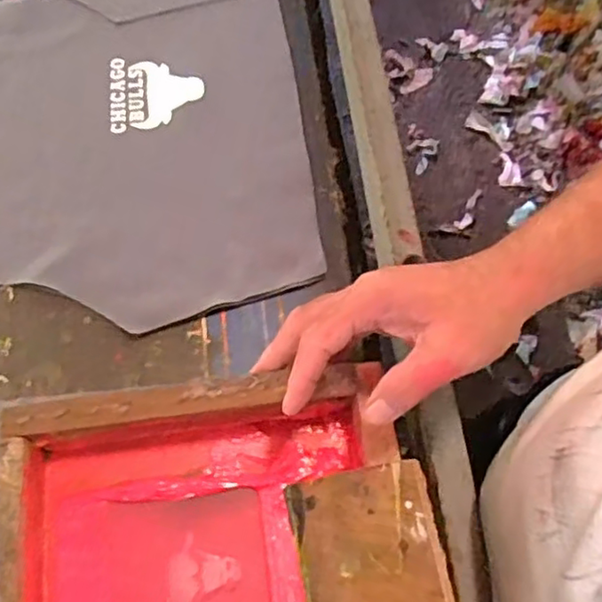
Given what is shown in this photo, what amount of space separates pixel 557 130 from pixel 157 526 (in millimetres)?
1528

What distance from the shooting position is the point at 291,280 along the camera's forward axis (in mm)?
512

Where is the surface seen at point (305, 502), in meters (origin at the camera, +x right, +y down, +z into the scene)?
(0.002, 0.130, 0.411)

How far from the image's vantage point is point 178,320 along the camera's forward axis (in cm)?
48.6

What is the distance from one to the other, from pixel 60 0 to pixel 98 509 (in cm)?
47.9

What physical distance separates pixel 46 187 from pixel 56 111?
0.251 feet

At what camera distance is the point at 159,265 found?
0.517m

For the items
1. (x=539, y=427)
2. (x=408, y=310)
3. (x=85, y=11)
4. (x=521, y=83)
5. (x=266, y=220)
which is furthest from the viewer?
(x=521, y=83)

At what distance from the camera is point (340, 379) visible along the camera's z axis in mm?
436

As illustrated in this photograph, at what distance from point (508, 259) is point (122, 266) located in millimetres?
294

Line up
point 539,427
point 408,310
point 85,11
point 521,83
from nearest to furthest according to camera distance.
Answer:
point 408,310 < point 539,427 < point 85,11 < point 521,83

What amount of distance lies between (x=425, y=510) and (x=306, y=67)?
0.408m

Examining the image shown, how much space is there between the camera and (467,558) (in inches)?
17.87

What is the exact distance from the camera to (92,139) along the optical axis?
54.8cm

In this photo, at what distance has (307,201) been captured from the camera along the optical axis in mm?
545

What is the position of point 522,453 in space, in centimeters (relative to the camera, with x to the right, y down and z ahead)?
(13.7, 9.6, 41.4)

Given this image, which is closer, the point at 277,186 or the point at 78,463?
the point at 78,463

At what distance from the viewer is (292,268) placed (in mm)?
519

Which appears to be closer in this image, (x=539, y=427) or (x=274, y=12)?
(x=539, y=427)

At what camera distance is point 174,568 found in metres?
0.422

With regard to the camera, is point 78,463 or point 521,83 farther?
point 521,83

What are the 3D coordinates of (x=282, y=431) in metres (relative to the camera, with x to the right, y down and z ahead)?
(-0.014, 0.091, 0.440)

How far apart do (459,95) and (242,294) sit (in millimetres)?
1365
